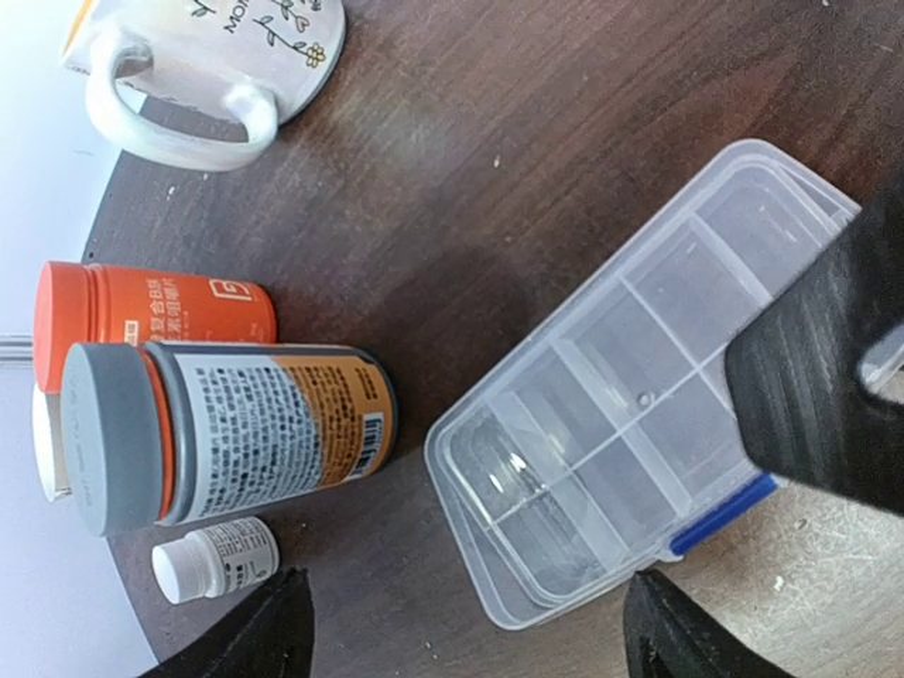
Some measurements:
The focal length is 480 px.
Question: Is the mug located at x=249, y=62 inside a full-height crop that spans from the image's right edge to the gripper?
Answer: No

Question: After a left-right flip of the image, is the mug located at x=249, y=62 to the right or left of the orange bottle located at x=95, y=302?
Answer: Left

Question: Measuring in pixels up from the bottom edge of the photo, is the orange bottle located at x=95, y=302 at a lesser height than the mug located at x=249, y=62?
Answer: Yes

